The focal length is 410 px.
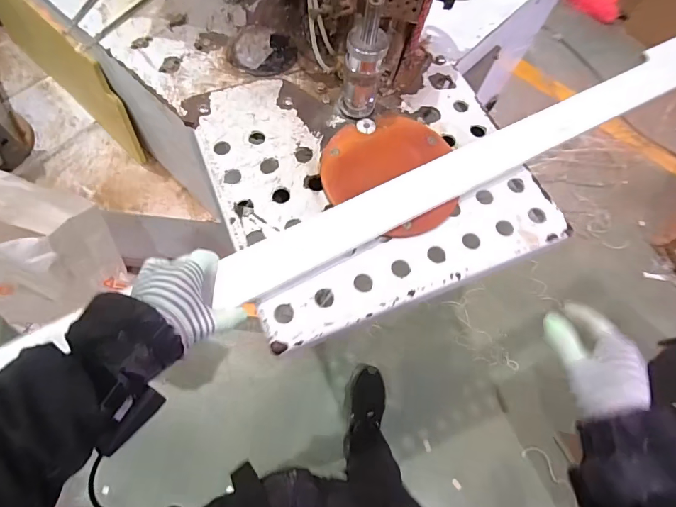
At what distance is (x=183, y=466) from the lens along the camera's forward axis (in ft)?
3.850

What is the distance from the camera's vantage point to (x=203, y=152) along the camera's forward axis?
578 mm

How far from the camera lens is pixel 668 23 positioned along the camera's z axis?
5.971 ft

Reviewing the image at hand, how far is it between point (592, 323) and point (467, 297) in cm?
95.6

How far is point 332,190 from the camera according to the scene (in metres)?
0.559

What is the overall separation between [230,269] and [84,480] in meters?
1.034

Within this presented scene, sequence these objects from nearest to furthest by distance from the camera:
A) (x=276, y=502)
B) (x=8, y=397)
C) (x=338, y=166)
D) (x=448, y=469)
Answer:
(x=8, y=397)
(x=276, y=502)
(x=338, y=166)
(x=448, y=469)

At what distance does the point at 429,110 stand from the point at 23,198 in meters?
0.822

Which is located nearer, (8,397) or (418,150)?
(8,397)

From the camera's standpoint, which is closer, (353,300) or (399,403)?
(353,300)

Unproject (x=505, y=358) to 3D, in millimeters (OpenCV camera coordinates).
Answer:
(543, 338, 1374)

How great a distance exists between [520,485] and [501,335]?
1.404ft

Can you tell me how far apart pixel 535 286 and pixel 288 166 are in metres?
1.170

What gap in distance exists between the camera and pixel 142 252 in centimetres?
95.9

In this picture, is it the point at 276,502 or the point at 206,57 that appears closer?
the point at 276,502

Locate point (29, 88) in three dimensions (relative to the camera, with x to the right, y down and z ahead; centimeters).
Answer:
(-78.1, -42.0, 98.9)

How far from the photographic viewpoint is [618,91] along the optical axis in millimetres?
647

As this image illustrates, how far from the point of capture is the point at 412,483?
3.961 ft

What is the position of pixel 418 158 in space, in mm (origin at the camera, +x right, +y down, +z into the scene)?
(116, -138, 590)

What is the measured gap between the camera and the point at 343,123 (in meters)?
0.610

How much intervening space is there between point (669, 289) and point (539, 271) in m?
0.502

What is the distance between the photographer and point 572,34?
6.725 ft

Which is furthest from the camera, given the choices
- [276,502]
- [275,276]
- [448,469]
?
[448,469]
